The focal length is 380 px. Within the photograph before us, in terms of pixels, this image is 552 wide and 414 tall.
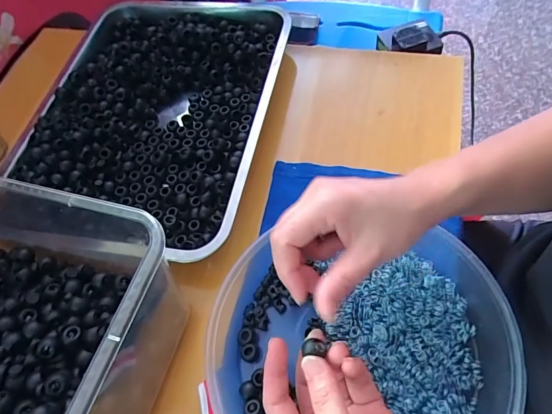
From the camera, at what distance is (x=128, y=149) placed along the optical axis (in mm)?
464

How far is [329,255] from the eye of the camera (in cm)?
26.7

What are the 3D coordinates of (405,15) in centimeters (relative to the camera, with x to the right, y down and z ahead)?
(24.2, -35.6, 71.8)

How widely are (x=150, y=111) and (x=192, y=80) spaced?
0.069m

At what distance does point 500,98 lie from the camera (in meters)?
1.231

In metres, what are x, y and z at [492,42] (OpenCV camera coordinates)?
(0.834, -0.632, 1.467)

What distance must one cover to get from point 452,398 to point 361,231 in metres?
0.163

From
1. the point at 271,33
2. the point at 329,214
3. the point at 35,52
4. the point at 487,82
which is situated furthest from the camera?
the point at 487,82

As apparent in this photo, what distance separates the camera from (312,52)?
527mm

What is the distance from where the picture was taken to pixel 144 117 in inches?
19.24

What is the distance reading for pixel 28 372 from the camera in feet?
0.955

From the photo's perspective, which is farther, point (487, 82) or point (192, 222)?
point (487, 82)

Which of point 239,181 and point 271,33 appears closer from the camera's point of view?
point 239,181

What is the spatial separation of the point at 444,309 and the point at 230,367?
187 mm

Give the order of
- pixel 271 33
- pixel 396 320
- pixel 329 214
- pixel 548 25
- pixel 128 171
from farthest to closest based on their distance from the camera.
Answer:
pixel 548 25 → pixel 271 33 → pixel 128 171 → pixel 396 320 → pixel 329 214

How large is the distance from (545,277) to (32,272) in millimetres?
419

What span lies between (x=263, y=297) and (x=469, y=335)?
6.93 inches

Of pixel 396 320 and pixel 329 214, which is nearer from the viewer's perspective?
pixel 329 214

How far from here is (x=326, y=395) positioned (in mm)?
220

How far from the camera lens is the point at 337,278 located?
0.227 metres

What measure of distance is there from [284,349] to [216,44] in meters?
0.403

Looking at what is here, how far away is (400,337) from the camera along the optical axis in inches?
12.14

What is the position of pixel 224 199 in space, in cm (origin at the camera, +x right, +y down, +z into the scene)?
(-5.1, -0.7, 38.6)
